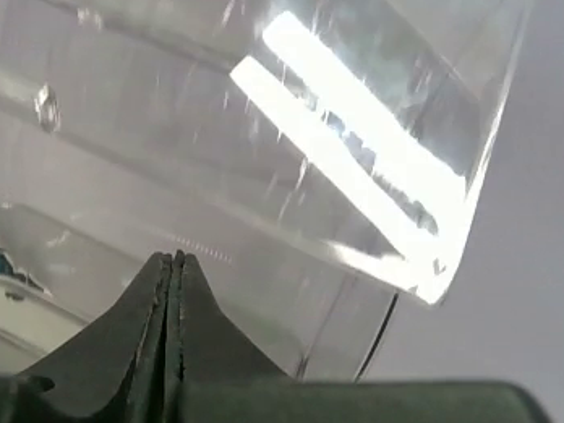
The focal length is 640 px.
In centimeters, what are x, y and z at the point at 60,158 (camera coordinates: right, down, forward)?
(-14.9, -3.6, 41.4)

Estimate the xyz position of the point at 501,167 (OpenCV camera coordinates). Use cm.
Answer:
(12.3, -2.5, 37.6)

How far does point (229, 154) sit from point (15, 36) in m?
0.149

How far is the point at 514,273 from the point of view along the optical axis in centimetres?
38.2

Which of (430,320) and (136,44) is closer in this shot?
(136,44)

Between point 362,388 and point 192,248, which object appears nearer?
point 362,388

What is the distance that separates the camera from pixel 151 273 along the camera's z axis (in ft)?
0.422

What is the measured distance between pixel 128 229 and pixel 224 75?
124 mm

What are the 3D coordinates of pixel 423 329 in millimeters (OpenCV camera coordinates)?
(88, 75, 417)

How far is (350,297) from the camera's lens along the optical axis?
41.7 cm

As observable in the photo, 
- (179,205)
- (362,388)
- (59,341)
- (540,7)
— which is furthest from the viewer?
(59,341)

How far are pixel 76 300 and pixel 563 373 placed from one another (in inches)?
12.44

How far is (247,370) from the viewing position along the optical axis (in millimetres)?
82

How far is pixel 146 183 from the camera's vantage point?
40.7cm

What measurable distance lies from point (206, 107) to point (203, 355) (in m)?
0.312

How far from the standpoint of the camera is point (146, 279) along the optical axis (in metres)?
0.124

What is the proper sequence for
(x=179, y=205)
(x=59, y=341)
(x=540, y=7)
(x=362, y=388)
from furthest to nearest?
1. (x=59, y=341)
2. (x=179, y=205)
3. (x=540, y=7)
4. (x=362, y=388)

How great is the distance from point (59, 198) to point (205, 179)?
0.111 m

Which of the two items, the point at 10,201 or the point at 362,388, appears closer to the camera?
the point at 362,388

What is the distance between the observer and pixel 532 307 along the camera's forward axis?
379 millimetres

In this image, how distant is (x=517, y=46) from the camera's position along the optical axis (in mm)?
353

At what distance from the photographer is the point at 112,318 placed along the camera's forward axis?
101 millimetres

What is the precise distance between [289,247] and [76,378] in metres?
0.324
